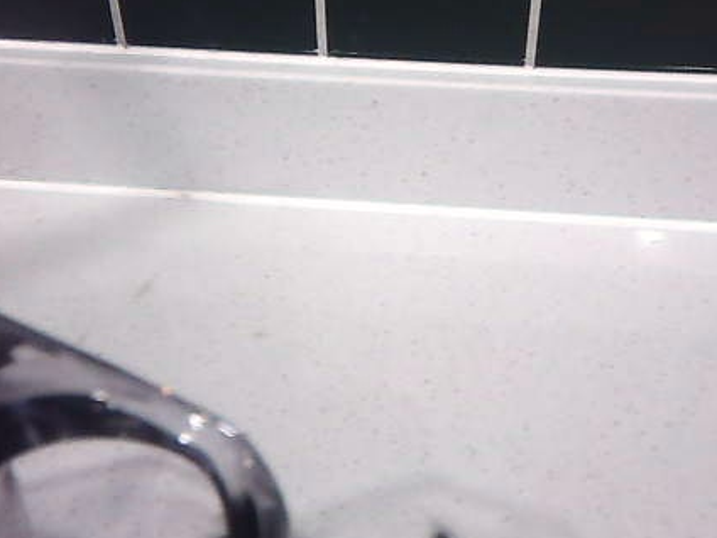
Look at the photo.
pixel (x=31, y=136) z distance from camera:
31.1 centimetres
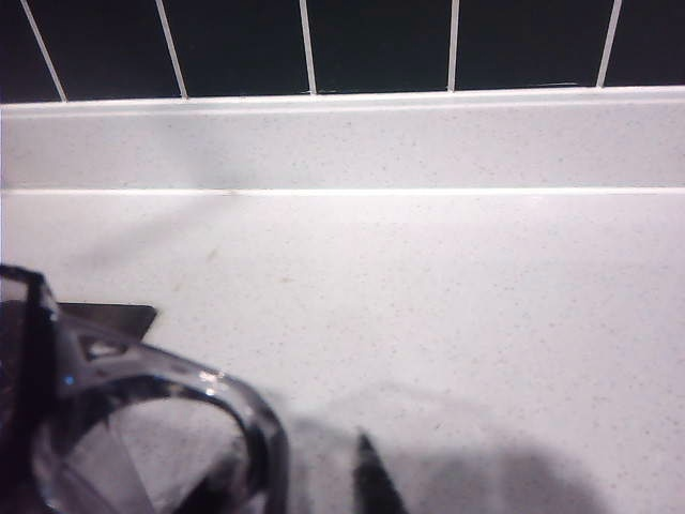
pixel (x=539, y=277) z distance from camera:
22.6 centimetres
